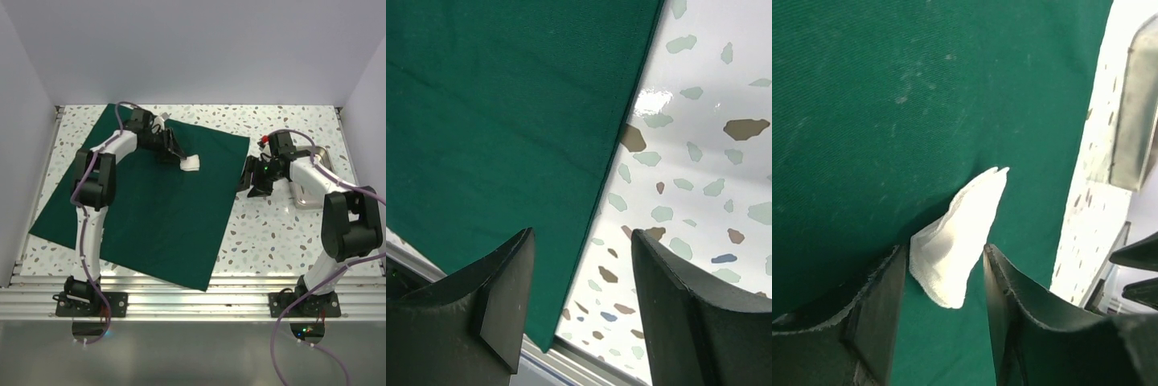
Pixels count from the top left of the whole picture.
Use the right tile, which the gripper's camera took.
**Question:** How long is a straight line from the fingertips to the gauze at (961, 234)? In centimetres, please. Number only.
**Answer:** 1.7

